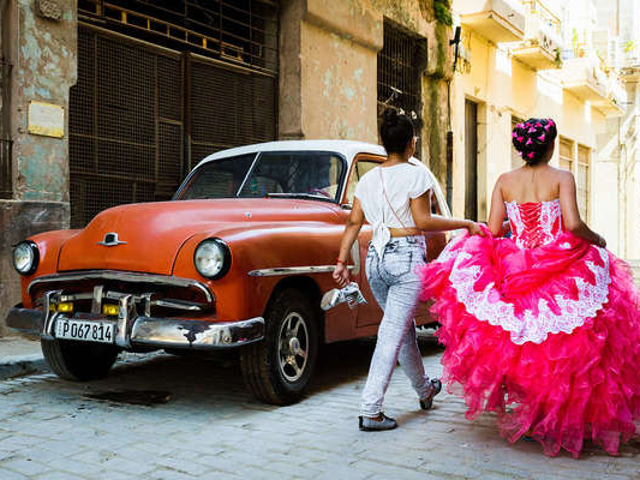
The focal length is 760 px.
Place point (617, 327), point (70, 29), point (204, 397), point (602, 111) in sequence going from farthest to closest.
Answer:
point (602, 111) → point (70, 29) → point (204, 397) → point (617, 327)

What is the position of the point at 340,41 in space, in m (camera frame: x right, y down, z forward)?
(0.32, -3.14, 12.01)

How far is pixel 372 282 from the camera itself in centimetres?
420

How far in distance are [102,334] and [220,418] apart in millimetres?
824

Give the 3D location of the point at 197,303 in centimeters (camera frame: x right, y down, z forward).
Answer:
(-69, 35, 428)

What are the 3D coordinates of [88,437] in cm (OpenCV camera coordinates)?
(-121, 103, 398)

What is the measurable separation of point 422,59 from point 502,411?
1150cm

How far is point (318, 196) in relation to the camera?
218 inches

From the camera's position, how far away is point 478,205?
17.1m

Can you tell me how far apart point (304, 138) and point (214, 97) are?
1487mm

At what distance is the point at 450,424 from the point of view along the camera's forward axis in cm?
422

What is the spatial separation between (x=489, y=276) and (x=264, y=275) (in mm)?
1328

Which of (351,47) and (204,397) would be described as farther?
(351,47)

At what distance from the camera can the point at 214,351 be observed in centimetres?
431

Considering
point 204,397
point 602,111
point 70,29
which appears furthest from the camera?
point 602,111

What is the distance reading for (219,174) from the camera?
597 centimetres

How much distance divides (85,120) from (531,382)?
6217mm

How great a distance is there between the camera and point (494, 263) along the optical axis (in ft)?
12.8

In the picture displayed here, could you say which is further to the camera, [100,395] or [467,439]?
[100,395]

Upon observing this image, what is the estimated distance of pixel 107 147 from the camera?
8521 mm

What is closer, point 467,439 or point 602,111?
point 467,439

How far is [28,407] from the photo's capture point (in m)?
4.70

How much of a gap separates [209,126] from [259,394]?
19.9 feet
